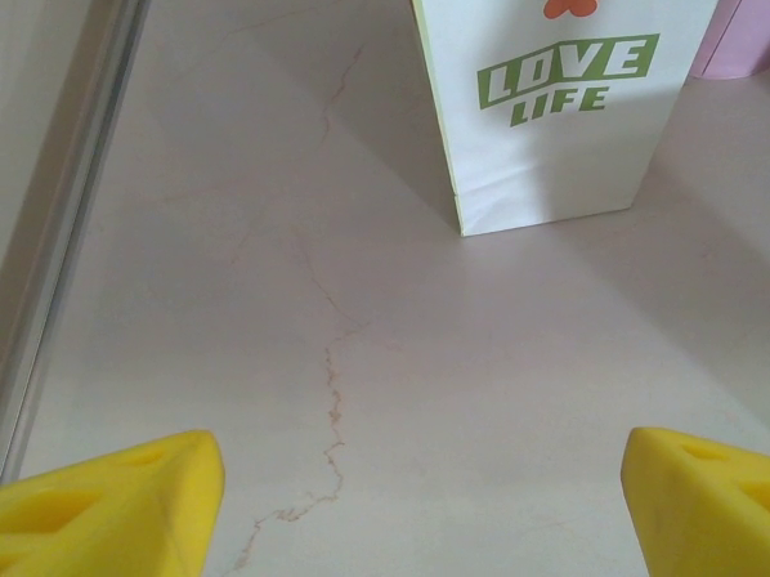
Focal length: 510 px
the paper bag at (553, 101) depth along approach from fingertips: 17.4 centimeters
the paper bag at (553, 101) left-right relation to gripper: Right
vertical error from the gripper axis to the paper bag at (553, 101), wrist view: Up by 4.0 centimeters
